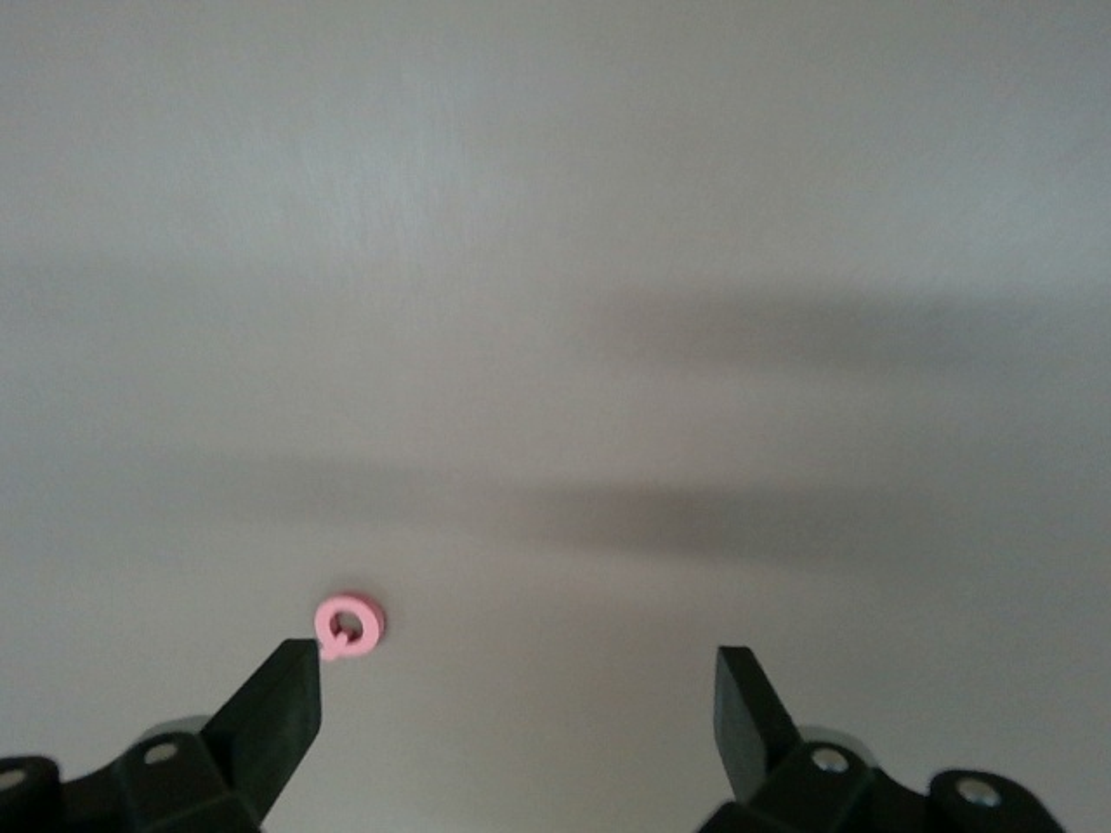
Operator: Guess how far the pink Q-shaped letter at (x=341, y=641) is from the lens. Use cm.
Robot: Around 32.4 cm.
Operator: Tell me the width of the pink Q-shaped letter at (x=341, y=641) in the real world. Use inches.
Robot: 1.3 in or so.
